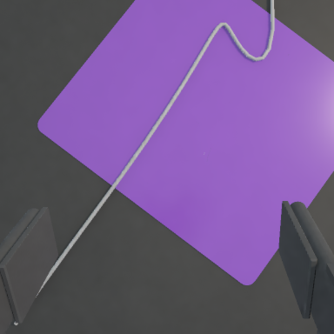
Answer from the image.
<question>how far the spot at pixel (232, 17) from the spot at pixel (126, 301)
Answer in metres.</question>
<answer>roughly 0.321 m</answer>
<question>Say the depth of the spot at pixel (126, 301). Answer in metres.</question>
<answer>0.374 m or so.</answer>
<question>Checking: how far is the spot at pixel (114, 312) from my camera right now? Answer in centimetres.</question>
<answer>Approximately 37.4 cm.</answer>
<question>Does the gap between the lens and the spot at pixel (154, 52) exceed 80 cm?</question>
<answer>No</answer>
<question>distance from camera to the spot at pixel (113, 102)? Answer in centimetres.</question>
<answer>38.7 cm or so.</answer>
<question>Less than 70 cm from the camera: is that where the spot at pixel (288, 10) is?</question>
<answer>Yes</answer>
